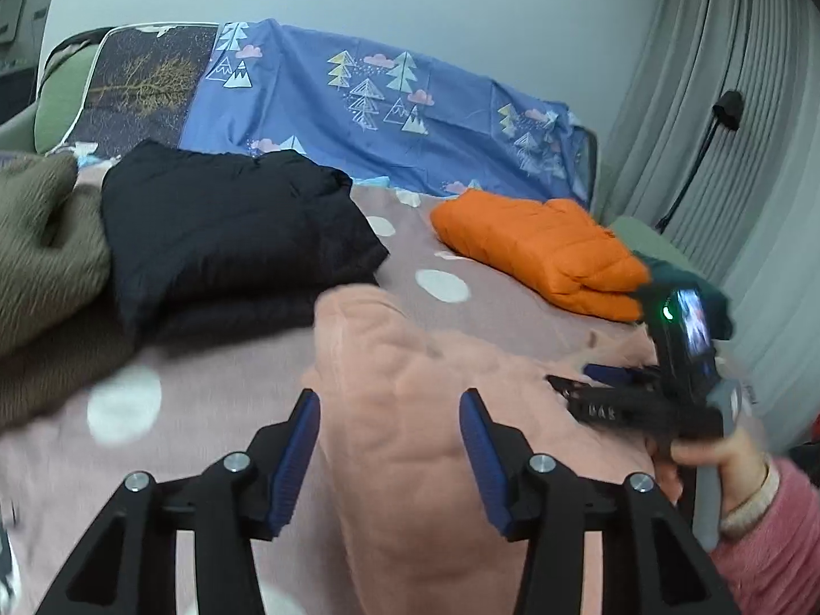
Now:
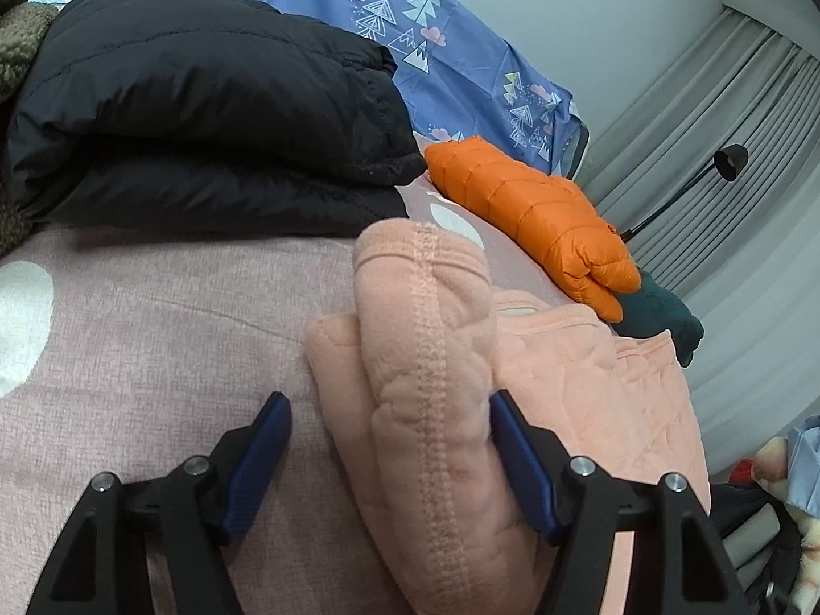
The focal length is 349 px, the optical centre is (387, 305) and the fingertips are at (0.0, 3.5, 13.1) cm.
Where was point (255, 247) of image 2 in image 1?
[273, 339]
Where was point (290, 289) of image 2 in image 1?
[296, 361]
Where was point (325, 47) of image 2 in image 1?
[289, 193]
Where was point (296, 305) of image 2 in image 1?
[301, 371]
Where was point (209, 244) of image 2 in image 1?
[246, 343]
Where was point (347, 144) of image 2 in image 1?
[315, 262]
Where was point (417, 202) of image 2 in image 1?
[402, 276]
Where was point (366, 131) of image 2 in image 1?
[328, 247]
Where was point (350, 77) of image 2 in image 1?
[308, 213]
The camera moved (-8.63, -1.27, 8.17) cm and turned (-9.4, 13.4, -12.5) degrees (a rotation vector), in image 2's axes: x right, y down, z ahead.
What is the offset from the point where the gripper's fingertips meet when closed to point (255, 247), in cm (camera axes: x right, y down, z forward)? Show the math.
Same point in image 1: (273, 339)
Lens distortion: small
Corrected for the turn = (273, 339) rotated by (9.4, -13.4, 12.5) degrees = (174, 244)
Shift in x = 174 − 255 = -81 px
Pixels from centre = 174 − 387 = -213 px
Depth = (focal length × move right − pixels from centre × move ahead) / shift = (349 × (-8.63) − (-213) × 8.17) / (-81) = (-3011.87 − (-1740.21)) / (-81) = -1271.66 / (-81) = 15.7 cm
Right of the camera ≈ -6.3 cm
Down from the camera ≈ -2.8 cm
From the fingertips = (right, down, depth) − fingertips = (-6.3, -2.8, 15.7) − (0.0, 3.5, 13.1) = (-6.3, -6.3, 2.6) cm
Is that point where the fingertips would close? no
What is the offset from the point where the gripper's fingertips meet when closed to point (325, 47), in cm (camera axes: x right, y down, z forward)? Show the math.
Same point in image 1: (289, 193)
Lens distortion: significant, but it mostly cancels in the depth
Corrected for the turn = (289, 193) rotated by (9.4, -13.4, 12.5) degrees = (221, 79)
Shift in x = 221 − 325 = -104 px
Pixels from centre = 221 − 387 = -166 px
Depth = (focal length × move right − pixels from centre × move ahead) / shift = (349 × (-8.63) − (-166) × 8.17) / (-104) = (-3011.87 − (-1356.22)) / (-104) = -1655.65 / (-104) = 15.9 cm
Right of the camera ≈ -3.6 cm
Down from the camera ≈ -14.9 cm
From the fingertips = (right, down, depth) − fingertips = (-3.6, -14.9, 15.9) − (0.0, 3.5, 13.1) = (-3.6, -18.4, 2.8) cm
Is that point where the fingertips would close? no
